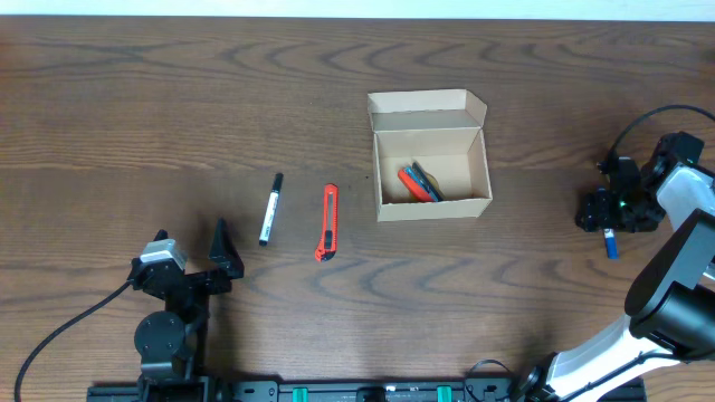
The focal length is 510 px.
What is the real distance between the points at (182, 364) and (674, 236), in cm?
56.0
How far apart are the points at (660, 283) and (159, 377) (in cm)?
55.4
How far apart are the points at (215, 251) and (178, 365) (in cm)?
15.6
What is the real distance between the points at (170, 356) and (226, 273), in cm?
16.6
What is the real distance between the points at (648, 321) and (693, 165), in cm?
27.2
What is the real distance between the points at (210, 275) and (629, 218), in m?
0.638
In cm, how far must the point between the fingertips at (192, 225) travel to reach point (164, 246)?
5.3
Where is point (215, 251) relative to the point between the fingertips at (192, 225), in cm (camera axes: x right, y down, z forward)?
5.1, 3.3, -6.4
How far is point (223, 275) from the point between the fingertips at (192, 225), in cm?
9.3
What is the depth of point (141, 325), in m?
0.584
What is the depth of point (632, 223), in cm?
81.6
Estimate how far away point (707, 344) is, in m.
0.487
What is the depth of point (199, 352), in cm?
65.4
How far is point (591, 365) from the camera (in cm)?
60.5
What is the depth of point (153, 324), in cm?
58.5
